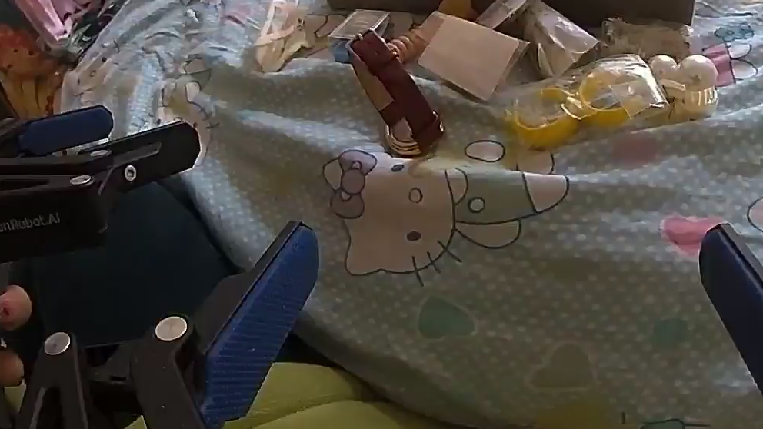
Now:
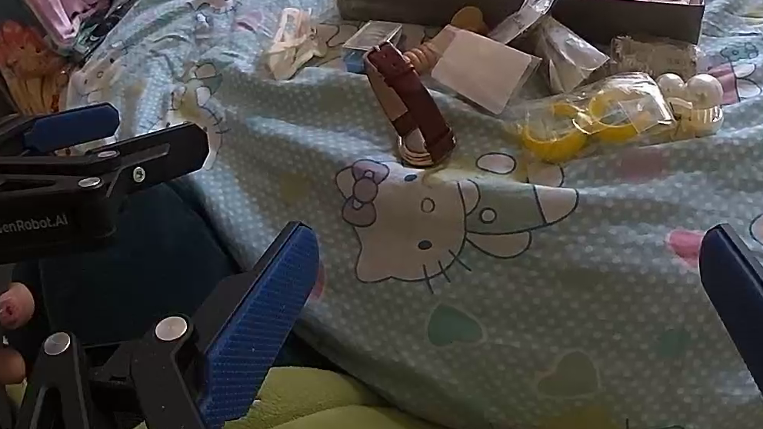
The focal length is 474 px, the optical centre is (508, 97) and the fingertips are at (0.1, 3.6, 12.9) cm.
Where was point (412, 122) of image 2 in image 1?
[398, 111]
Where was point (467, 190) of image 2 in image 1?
[454, 179]
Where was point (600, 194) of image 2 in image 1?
[591, 180]
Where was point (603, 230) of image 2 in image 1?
[595, 217]
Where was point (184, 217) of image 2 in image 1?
[175, 214]
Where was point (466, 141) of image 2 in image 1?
[455, 129]
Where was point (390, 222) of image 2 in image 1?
[378, 213]
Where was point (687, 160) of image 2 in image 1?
[681, 144]
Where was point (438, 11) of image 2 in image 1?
out of view
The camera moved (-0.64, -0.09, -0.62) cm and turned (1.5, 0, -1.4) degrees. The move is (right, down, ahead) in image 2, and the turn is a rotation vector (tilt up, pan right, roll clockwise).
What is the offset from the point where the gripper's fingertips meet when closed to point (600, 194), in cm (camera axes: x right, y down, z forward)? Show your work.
In image 1: (591, 180)
Lens distortion: small
With the camera's turn undone = (591, 180) rotated by (-1.5, 0, 1.4) degrees = (589, 195)
Shift in x = 589 - 600 = -11 px
Pixels from centre = 589 - 508 = 81 px
Depth = (focal length * move right - pixels from centre * move ahead) / shift = (474 * (-0.64) - 81 * (-0.62)) / (-11) = (-303.36 - (-50.22)) / (-11) = -253.14 / (-11) = 23.0 cm
Right of the camera ≈ 4.6 cm
Down from the camera ≈ 4.8 cm
From the fingertips = (right, down, depth) - fingertips = (4.6, 4.8, 23.0) - (0.1, 3.6, 12.9) = (4.5, 1.2, 10.1) cm
Would closing now pinch that exact spot? no
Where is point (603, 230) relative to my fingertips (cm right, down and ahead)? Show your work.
In image 1: (595, 217)
Lens distortion: small
With the camera's turn undone = (595, 217) rotated by (-1.5, 0, 1.4) degrees = (592, 232)
Shift in x = 592 - 603 = -11 px
Pixels from centre = 592 - 508 = 84 px
Depth = (focal length * move right - pixels from centre * move ahead) / shift = (474 * (-0.64) - 84 * (-0.62)) / (-11) = (-303.36 - (-52.08)) / (-11) = -251.28 / (-11) = 22.8 cm
Right of the camera ≈ 4.8 cm
Down from the camera ≈ 6.7 cm
From the fingertips = (right, down, depth) - fingertips = (4.8, 6.7, 22.8) - (0.1, 3.6, 12.9) = (4.7, 3.1, 9.9) cm
Would closing now pinch that exact spot? no
